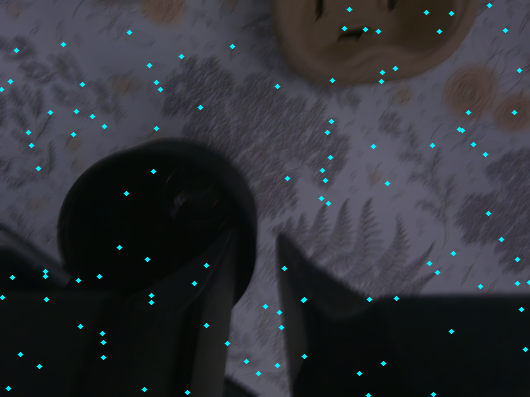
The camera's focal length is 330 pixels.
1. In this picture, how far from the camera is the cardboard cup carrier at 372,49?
approx. 0.171 m
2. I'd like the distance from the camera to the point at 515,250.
approx. 0.285 m
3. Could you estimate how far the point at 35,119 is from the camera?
approx. 0.257 m
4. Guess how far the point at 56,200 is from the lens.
approx. 0.276 m
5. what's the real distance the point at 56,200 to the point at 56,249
approx. 0.048 m
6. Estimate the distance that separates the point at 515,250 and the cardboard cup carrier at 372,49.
approx. 0.238 m
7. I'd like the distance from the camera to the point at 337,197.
approx. 0.273 m
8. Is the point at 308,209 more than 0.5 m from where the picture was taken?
no
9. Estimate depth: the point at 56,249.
approx. 0.290 m
